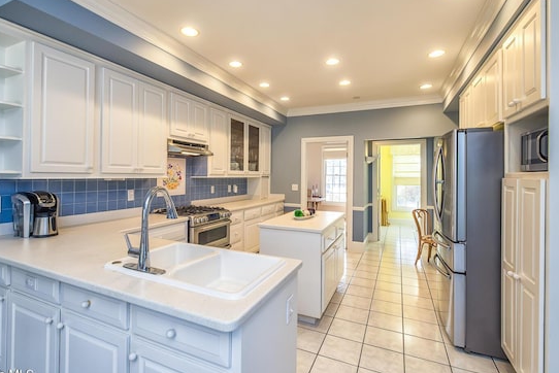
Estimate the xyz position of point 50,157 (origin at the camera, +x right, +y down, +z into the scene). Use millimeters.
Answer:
(-1728, -225, 2039)

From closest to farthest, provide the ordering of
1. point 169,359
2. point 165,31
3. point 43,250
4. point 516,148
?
1. point 169,359
2. point 43,250
3. point 516,148
4. point 165,31

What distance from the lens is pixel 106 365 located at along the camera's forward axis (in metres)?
1.26

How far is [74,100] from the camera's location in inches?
85.0

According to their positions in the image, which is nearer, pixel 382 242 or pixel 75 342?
pixel 75 342

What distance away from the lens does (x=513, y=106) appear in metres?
1.90

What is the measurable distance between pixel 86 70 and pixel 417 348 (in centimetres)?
355

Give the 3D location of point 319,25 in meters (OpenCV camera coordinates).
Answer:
(0.34, -1.41, 2.40)

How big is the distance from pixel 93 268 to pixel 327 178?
319 inches

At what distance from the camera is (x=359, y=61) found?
318 cm

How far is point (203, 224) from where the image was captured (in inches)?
128

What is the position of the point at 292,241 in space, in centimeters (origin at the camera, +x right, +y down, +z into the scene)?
(12, 52, 272)

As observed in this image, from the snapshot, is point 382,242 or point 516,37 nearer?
point 516,37

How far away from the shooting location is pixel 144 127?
2.82 meters

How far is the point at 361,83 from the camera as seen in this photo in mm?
3989

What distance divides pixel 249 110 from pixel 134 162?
221 cm

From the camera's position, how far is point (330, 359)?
2.21m

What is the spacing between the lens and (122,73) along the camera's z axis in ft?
8.39

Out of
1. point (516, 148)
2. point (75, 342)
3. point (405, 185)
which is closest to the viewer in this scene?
point (75, 342)

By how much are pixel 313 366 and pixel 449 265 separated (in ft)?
4.54

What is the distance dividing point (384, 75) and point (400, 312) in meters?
2.82

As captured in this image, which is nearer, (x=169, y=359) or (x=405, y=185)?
(x=169, y=359)

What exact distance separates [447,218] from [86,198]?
10.8 ft
